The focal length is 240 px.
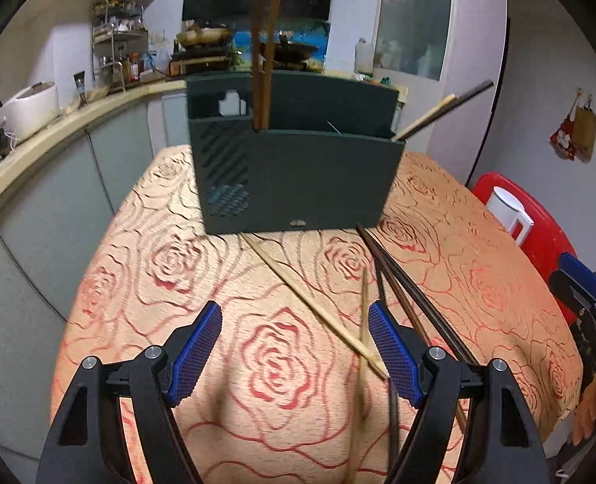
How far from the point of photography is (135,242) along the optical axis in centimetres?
23.1

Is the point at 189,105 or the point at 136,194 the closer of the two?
the point at 189,105

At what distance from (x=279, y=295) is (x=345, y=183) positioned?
0.126 meters

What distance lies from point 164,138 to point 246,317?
110.6 cm

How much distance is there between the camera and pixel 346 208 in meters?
0.259

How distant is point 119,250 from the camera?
0.717ft

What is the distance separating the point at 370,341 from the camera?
178mm

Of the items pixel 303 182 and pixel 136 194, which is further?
pixel 136 194

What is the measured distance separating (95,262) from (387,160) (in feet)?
1.109

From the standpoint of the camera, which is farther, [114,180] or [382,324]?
[114,180]

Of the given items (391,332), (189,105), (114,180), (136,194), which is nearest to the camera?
(391,332)

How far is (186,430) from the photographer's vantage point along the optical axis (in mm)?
110

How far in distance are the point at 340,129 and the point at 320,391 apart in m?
0.244

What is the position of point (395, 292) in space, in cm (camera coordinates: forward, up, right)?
(21.4, -4.8, 9.4)

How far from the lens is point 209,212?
232 millimetres

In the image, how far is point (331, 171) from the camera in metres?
0.222

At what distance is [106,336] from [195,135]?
19.0 cm

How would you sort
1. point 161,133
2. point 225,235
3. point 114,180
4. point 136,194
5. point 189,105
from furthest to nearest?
point 161,133, point 114,180, point 136,194, point 225,235, point 189,105

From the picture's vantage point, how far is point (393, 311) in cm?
20.2

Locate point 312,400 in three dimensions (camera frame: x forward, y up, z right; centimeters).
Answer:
(14.0, -11.0, 1.1)

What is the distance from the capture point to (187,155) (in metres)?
0.404

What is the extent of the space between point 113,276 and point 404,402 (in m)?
0.289

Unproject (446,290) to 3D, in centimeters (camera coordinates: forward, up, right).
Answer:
(22.4, -5.2, 16.3)
